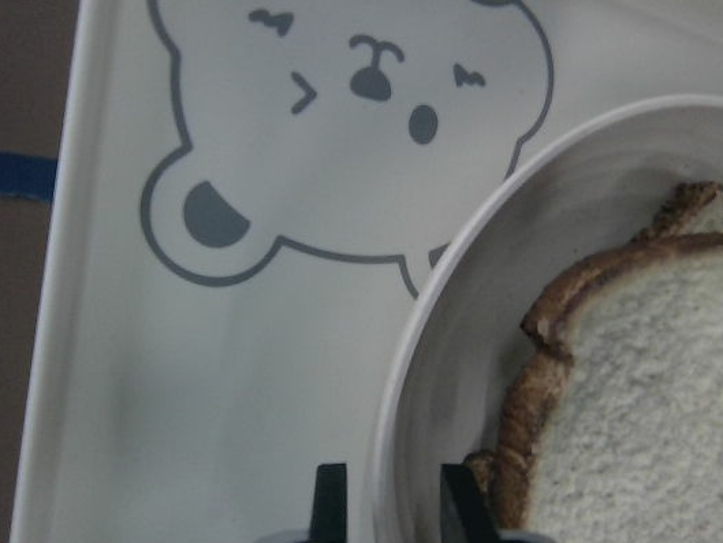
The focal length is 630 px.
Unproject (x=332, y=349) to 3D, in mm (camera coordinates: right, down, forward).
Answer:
(-8, 22, 176)

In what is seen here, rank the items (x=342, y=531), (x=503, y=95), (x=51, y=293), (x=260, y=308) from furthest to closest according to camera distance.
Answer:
(x=503, y=95) > (x=260, y=308) > (x=51, y=293) > (x=342, y=531)

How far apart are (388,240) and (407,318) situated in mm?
24

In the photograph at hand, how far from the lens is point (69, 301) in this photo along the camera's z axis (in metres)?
0.147

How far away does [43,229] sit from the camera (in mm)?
145

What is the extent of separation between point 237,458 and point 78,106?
0.097 m

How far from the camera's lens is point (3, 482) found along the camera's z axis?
14.7 cm

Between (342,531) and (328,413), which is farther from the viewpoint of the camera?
(328,413)

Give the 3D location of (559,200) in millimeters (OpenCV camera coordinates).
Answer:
(58, -21, 187)

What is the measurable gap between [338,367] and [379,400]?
0.63 inches

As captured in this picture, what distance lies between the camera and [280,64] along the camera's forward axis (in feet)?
0.533

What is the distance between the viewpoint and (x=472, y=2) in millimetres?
182

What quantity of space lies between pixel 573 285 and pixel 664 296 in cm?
2.3

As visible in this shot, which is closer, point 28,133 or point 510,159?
point 28,133

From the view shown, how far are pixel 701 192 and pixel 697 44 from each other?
0.058m

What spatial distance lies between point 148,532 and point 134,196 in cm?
8.6

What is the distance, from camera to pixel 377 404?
7.17 inches

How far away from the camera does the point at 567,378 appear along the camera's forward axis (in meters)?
0.161

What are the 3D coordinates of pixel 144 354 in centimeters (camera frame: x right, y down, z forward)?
(-5.4, 2.1, 15.6)

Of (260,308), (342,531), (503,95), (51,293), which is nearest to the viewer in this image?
(342,531)

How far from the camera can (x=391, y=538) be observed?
6.79 inches

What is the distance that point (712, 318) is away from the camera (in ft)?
0.536

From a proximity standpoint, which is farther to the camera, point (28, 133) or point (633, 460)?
point (633, 460)
